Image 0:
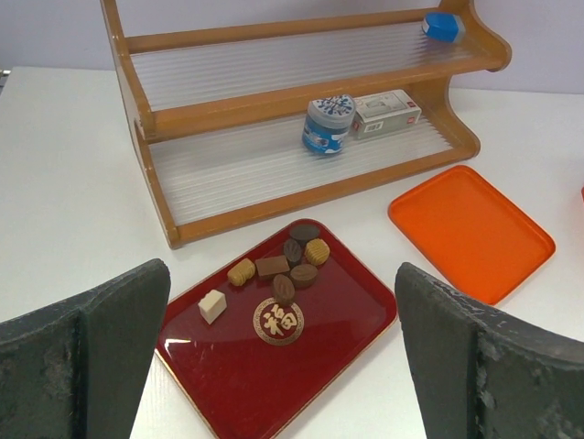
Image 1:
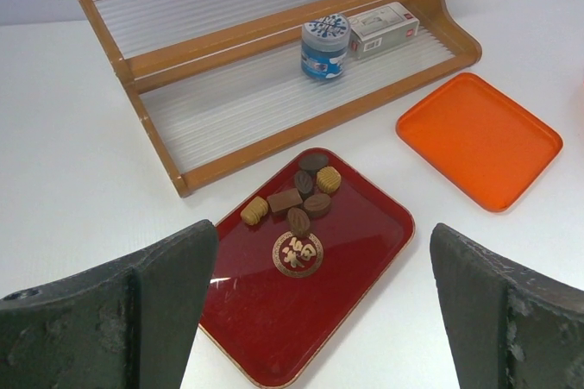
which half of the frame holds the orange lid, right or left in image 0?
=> right
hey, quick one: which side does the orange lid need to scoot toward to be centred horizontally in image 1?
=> left
